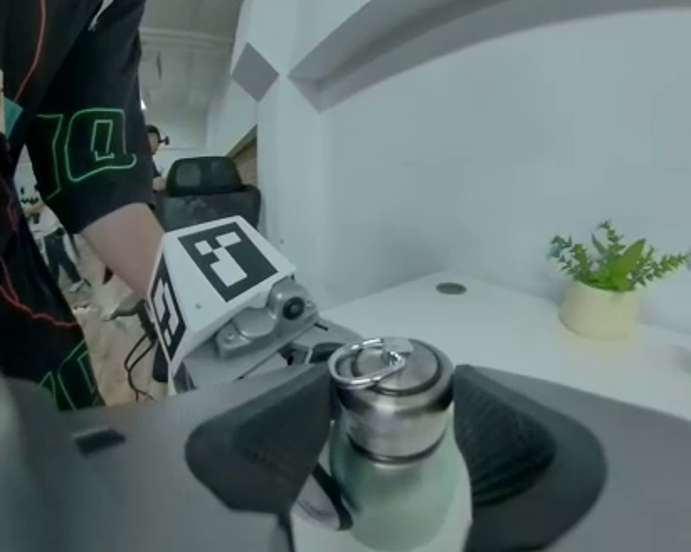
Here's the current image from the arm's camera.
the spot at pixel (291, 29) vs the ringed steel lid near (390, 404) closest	the ringed steel lid near (390, 404)
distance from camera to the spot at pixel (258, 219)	122.9 centimeters
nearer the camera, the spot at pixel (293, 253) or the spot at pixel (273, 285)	the spot at pixel (273, 285)
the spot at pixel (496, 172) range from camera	45.5 centimeters
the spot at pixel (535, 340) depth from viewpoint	31.3 centimeters
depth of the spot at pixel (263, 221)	128.4 centimeters
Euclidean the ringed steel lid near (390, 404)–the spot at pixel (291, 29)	134.8 centimeters
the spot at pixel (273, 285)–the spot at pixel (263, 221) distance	120.2 centimeters
